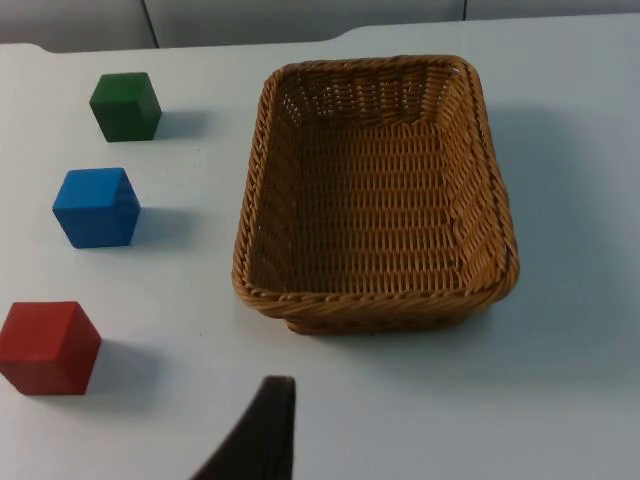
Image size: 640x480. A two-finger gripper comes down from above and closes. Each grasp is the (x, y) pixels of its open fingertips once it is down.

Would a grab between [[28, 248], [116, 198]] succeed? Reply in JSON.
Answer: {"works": false, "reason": "finger_hits_object"}

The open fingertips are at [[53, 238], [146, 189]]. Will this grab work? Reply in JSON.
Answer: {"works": true}

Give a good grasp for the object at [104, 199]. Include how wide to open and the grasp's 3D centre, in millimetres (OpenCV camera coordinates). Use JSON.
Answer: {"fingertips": [[53, 236], [148, 194]], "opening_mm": 89, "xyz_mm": [-192, -38, 544]}

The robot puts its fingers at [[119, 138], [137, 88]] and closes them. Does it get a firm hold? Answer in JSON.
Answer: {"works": true}

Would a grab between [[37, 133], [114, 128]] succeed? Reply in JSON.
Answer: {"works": false, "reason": "finger_hits_object"}

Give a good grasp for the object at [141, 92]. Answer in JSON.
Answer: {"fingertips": [[96, 134], [165, 96]]}

